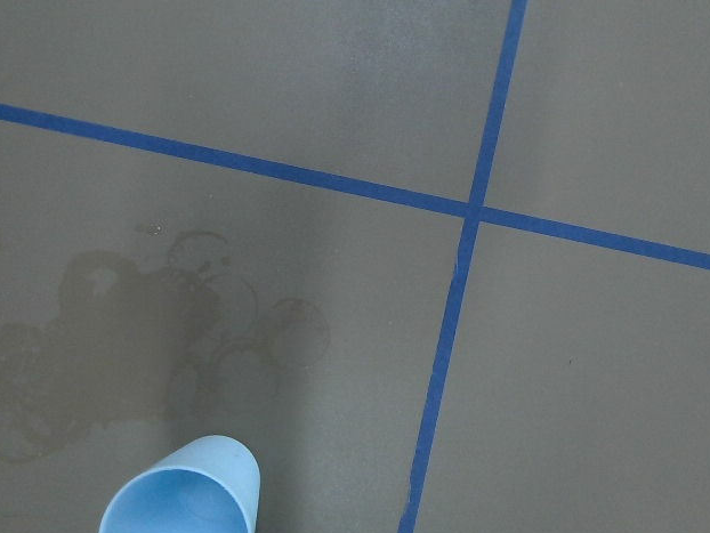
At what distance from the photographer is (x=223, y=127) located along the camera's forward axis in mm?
342

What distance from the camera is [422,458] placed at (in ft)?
1.132

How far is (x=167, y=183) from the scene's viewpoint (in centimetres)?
34.2

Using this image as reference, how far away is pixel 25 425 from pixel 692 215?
0.457 meters

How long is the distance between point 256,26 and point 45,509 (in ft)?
1.124

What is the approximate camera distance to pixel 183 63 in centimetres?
34.2

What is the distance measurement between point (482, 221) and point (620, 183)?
0.095 metres

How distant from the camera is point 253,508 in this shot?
289 millimetres

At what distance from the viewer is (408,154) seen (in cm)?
34.3

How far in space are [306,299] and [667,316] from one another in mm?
238

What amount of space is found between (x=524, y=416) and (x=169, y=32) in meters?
0.341

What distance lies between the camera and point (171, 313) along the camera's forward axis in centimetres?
34.3

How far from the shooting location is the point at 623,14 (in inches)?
13.52

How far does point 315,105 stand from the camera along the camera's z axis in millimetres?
343

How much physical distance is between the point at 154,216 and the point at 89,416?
13.6 cm

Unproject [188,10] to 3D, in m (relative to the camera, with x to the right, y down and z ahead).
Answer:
(-0.108, -0.166, 0.342)

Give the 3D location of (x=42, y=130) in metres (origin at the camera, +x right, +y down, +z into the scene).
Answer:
(-0.202, -0.088, 0.341)

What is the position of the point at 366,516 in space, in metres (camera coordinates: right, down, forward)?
(0.008, 0.163, 0.345)
